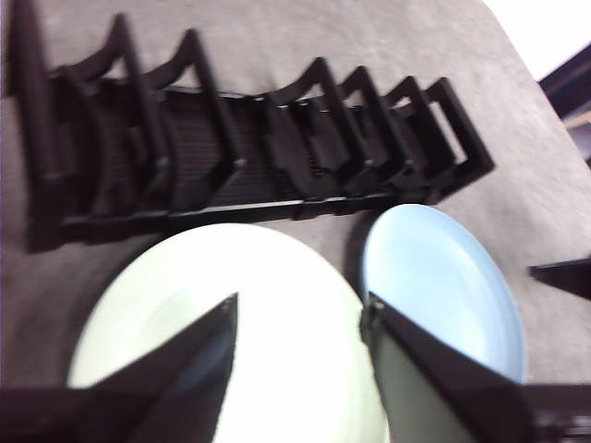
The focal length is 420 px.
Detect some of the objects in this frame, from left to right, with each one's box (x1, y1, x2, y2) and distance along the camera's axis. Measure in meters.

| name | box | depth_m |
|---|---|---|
| black dish rack | [8, 0, 494, 250] | 0.276 |
| white plate | [68, 224, 388, 443] | 0.295 |
| light blue plate | [362, 205, 526, 382] | 0.420 |

